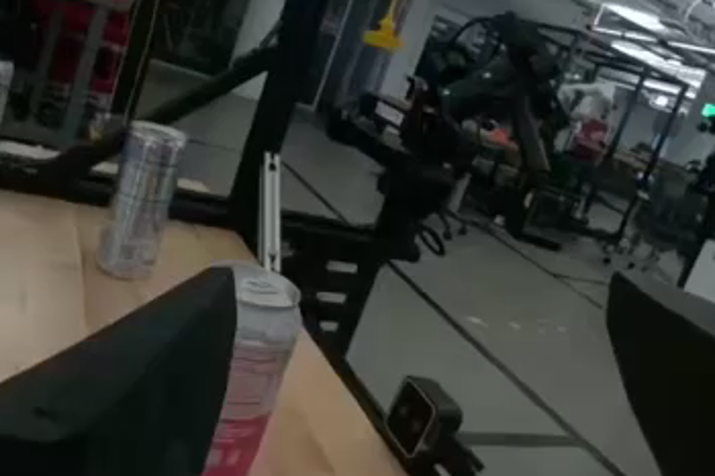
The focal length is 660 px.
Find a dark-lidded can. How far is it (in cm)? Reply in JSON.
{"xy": [154, 144], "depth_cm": 58.0}
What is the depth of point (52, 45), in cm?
325.5
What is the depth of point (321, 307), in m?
0.92
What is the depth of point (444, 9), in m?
4.97
